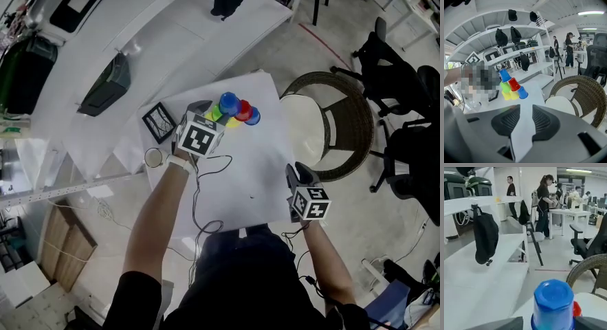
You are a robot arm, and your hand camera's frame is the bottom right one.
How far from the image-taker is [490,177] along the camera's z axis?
1305 millimetres

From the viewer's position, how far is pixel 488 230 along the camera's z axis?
0.464m

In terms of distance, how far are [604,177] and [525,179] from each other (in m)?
3.878

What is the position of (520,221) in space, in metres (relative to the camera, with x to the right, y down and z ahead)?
(-0.055, -0.307, 1.222)

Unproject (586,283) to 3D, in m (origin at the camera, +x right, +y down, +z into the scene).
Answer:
(0.813, 0.465, 1.199)

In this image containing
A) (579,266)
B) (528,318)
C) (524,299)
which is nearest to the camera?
(528,318)

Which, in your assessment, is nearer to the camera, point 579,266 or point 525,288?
point 579,266

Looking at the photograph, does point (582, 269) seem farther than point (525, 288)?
No

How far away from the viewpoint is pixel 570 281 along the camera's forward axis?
0.603 meters

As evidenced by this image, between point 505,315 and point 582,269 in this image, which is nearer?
point 582,269

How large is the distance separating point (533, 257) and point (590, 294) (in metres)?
1.426

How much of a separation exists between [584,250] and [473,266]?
111.4 centimetres

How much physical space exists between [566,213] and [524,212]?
1.307 metres

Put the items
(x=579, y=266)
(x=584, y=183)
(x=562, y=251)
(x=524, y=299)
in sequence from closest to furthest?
(x=579, y=266) → (x=524, y=299) → (x=562, y=251) → (x=584, y=183)

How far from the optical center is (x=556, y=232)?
327.5 cm

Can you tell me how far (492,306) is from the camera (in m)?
0.859

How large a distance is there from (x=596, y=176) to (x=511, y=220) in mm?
5452

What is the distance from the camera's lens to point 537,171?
3.991 metres

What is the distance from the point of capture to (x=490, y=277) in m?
0.594

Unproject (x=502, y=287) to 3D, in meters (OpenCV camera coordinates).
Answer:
(-0.251, 0.404, 1.082)

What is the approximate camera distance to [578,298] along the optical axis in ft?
1.978

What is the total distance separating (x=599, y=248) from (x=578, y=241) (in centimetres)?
39.9

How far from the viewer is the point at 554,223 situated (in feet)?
11.975
